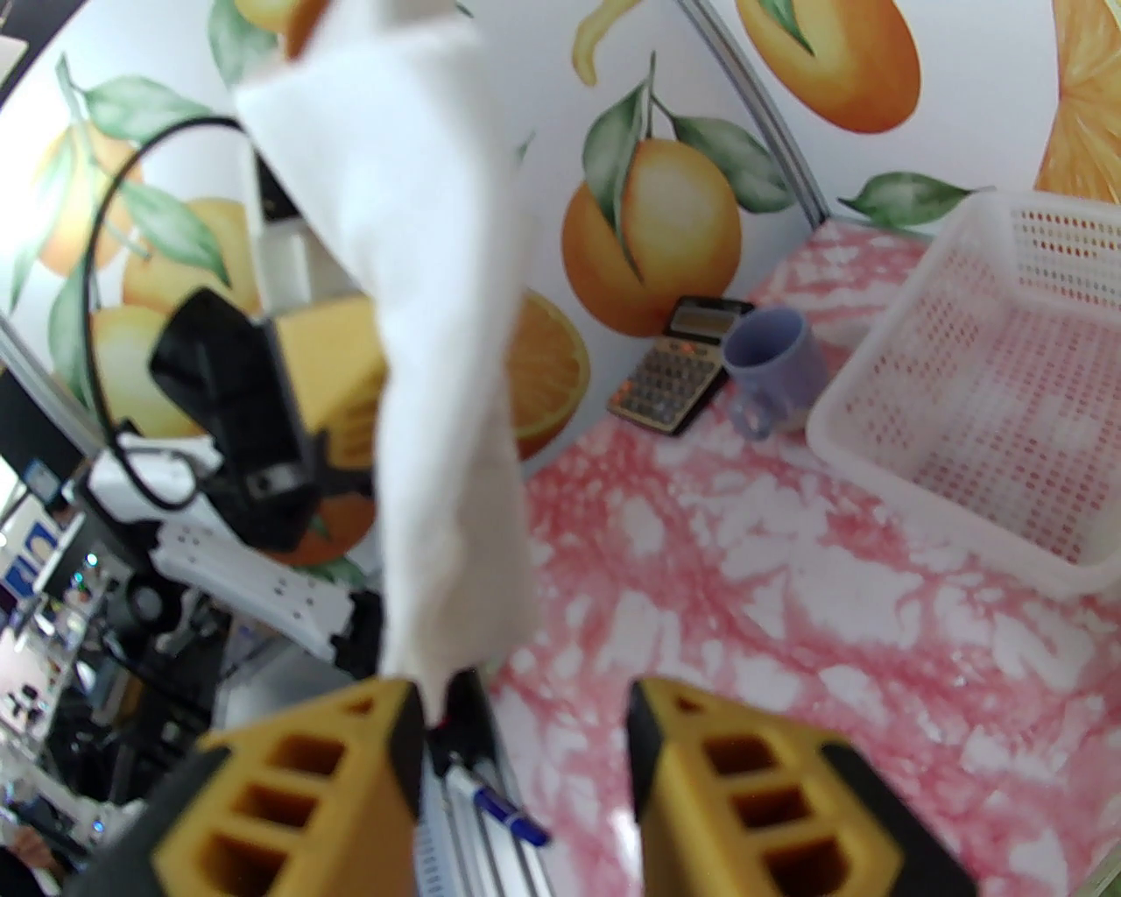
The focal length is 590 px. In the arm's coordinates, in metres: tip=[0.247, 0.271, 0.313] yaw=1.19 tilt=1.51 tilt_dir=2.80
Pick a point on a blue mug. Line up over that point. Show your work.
Blue mug: at (788, 371)
Spot straight below the gripper: (836, 869)
Offset right in the picture ≈ 0.113 m (measured parallel to the ground, though from here the point appears left of the landing spot)
Offset up in the picture ≈ 0.366 m
Picture right, in the arm's axes = (cos(yaw), sin(yaw)) = (cos(1.19), sin(1.19)) = (0.372, 0.928)
Picture up, in the arm's axes = (-sin(yaw), cos(yaw)) = (-0.928, 0.372)
Move = offset right * picture right + offset up * picture up = 0.113 * (0.372, 0.928) + 0.366 * (-0.928, 0.372) = (-0.298, 0.241) m
Target = tip + move = (0.247, 0.271) + (-0.298, 0.241) = (-0.051, 0.512) m
Distance to move = sqrt((-0.298)^2 + 0.241^2) = 0.383 m
Lined up before moving (within 0.02 m)? 0.383 >= 0.02, so no
